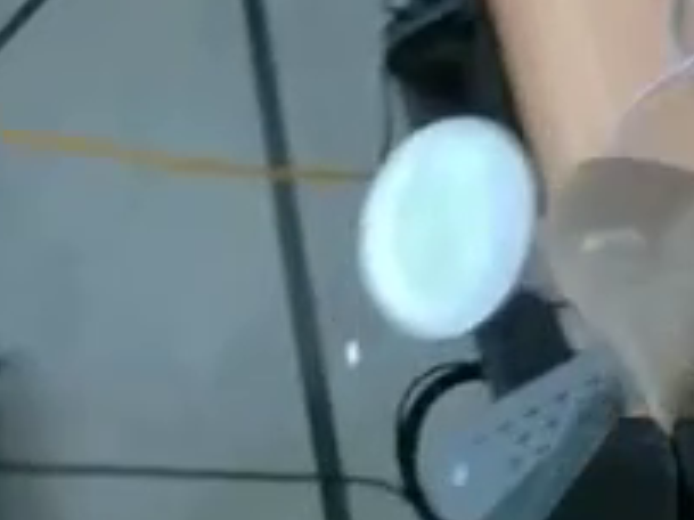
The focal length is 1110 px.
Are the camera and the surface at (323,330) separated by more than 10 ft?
No.
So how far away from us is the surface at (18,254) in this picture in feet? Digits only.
10.1
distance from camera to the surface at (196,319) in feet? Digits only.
8.0
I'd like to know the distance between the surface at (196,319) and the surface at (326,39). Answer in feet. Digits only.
2.1
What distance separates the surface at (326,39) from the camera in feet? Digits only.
7.5
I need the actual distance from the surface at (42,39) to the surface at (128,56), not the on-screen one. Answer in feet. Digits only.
1.6
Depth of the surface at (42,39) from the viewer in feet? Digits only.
10.6
